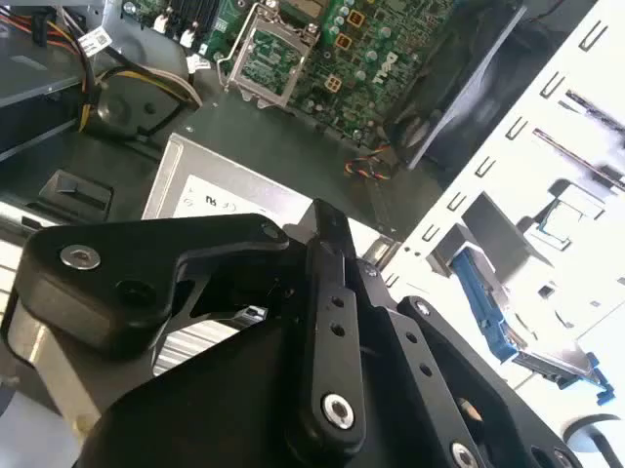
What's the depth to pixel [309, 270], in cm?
10.5 cm
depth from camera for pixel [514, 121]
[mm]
180 mm
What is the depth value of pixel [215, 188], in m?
0.216 m
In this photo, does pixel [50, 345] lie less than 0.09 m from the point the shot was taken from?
yes
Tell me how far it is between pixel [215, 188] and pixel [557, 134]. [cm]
31.1 cm
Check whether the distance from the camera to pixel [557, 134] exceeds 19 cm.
yes
